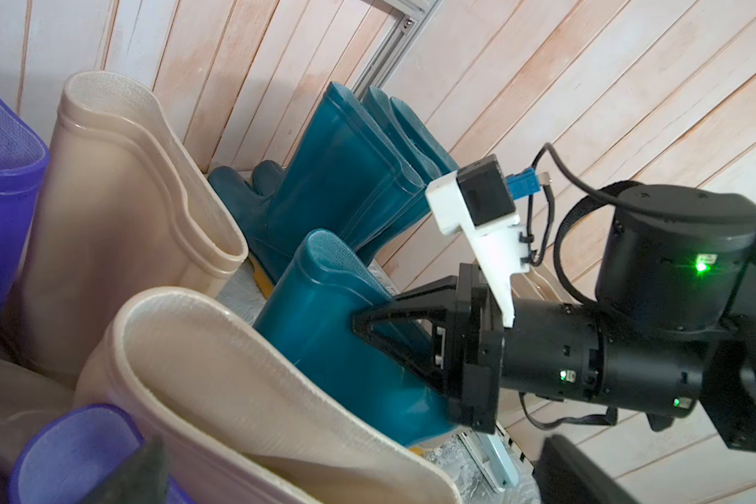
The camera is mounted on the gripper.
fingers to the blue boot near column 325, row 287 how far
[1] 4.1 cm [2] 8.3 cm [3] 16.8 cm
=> [3]
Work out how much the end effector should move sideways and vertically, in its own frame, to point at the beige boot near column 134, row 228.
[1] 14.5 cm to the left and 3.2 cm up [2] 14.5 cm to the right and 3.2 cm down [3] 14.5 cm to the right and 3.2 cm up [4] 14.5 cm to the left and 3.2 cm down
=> [4]
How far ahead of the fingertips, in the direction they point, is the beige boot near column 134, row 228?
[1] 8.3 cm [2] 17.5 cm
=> [2]
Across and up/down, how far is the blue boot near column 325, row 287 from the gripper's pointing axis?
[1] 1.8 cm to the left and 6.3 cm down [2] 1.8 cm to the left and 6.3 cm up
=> [1]
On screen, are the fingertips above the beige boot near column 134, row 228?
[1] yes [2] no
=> [2]
